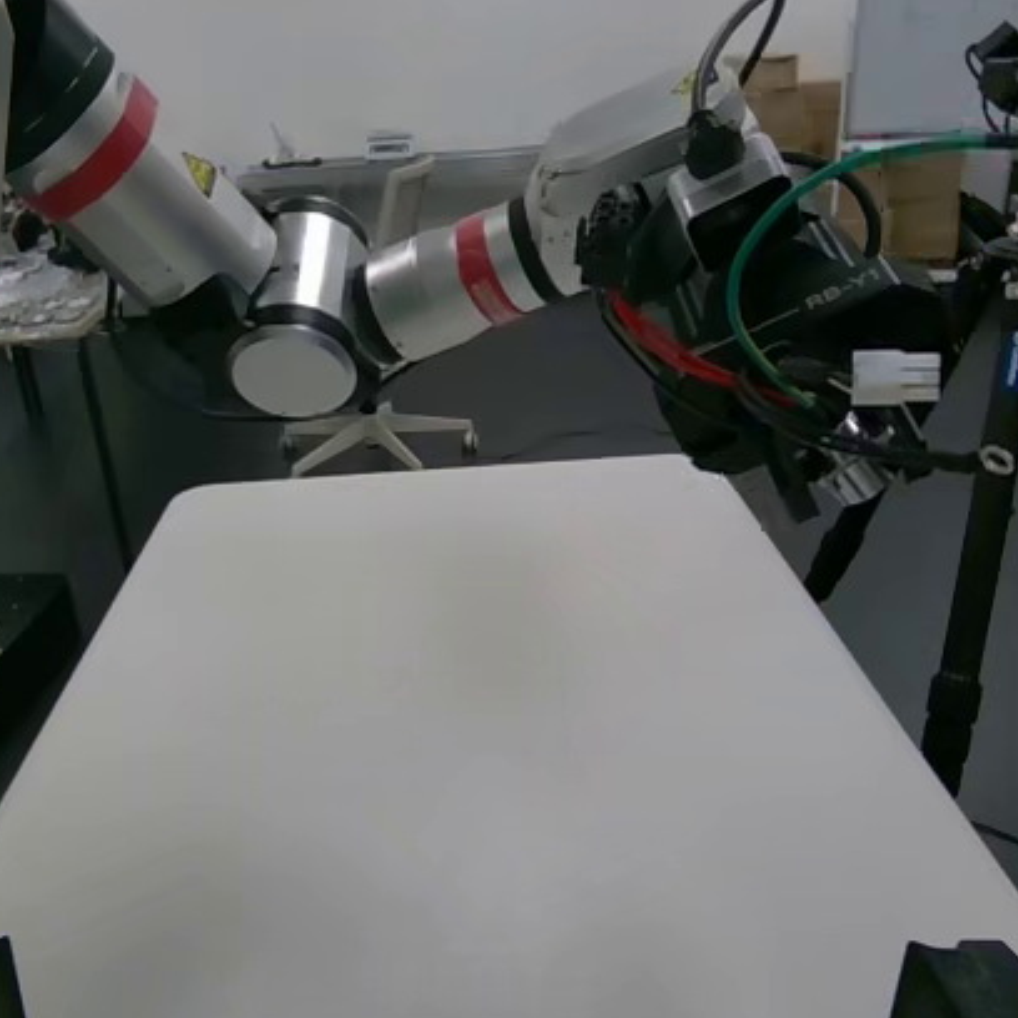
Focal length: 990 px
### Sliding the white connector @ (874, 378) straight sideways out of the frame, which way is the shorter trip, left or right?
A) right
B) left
A) right

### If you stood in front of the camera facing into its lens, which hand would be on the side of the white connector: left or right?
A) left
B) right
A) left

